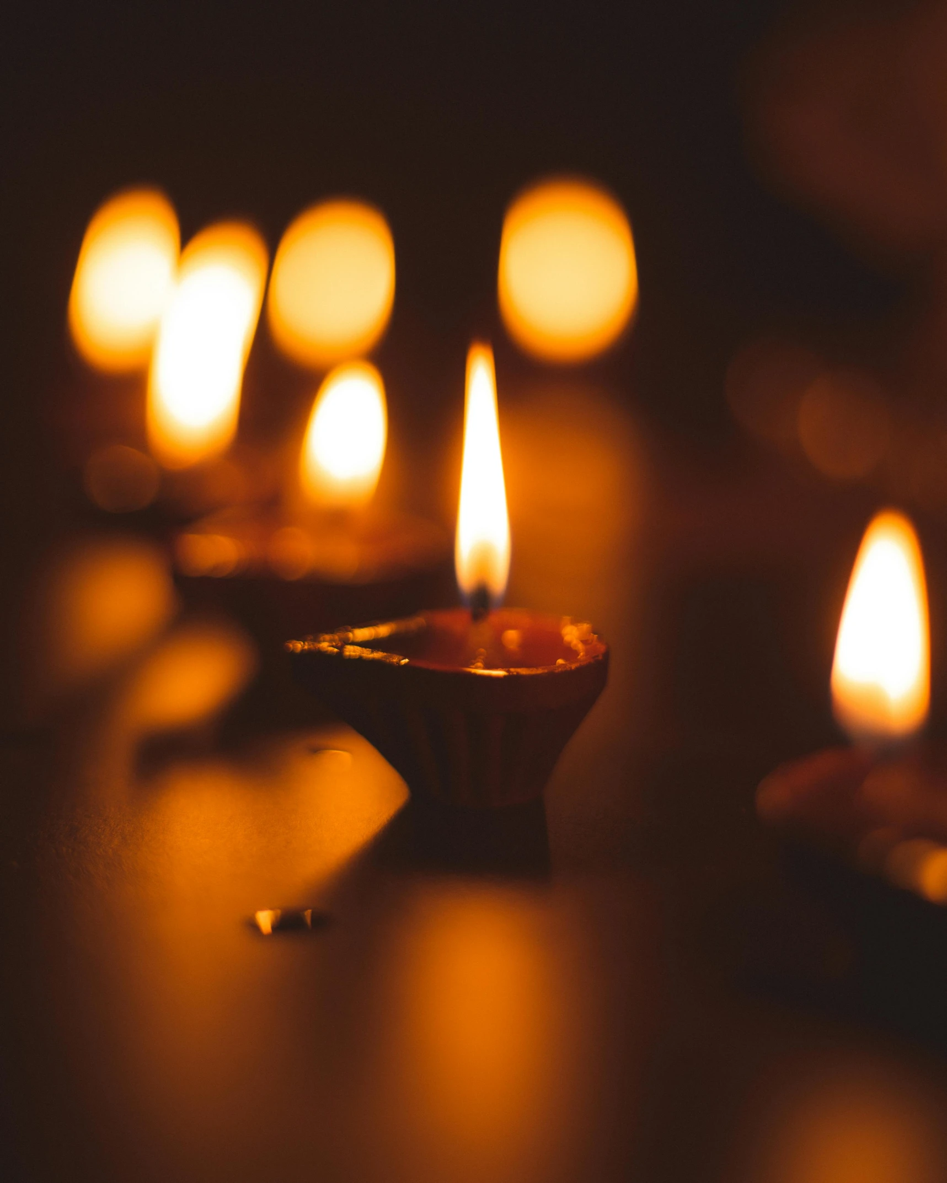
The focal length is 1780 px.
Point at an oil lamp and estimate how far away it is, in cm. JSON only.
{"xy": [467, 657], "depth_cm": 35.5}
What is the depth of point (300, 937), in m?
0.316
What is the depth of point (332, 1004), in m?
0.301
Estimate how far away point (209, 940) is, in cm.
31.4
